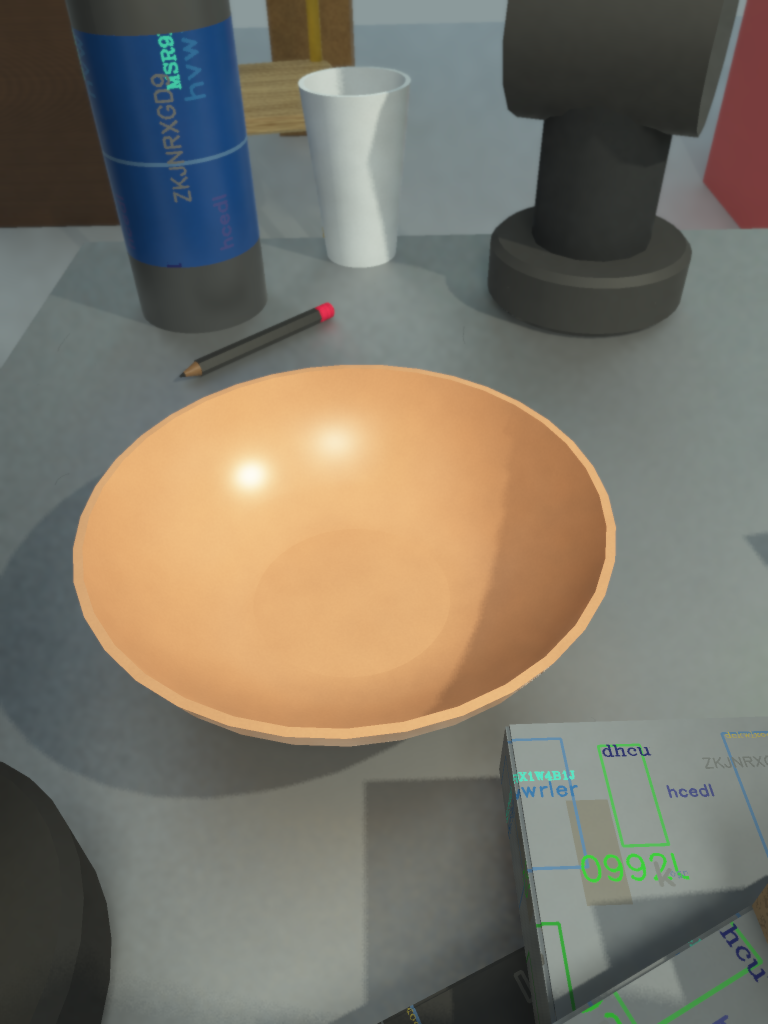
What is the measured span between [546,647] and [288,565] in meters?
0.114

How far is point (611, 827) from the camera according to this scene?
0.189 meters

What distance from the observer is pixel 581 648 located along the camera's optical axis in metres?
0.286

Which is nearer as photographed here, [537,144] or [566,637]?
[566,637]

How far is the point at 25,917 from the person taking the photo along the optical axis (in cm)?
18.8

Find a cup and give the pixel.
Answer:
(357, 158)

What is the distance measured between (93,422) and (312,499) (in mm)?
135

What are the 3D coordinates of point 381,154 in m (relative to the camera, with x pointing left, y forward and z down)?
(0.001, 0.467, -0.210)

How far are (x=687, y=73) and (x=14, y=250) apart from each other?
2209mm

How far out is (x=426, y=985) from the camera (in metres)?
0.207

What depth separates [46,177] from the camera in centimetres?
218.9

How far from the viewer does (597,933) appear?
0.562ft

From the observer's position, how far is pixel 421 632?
11.33 inches

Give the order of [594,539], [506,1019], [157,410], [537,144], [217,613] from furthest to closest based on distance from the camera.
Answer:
1. [537,144]
2. [157,410]
3. [217,613]
4. [594,539]
5. [506,1019]

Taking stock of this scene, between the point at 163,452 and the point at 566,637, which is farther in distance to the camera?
the point at 163,452

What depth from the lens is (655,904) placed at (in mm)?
175

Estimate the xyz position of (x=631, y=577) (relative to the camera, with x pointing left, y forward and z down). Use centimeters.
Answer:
(-9.7, 31.1, 2.6)

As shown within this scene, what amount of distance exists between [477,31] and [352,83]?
4.136m
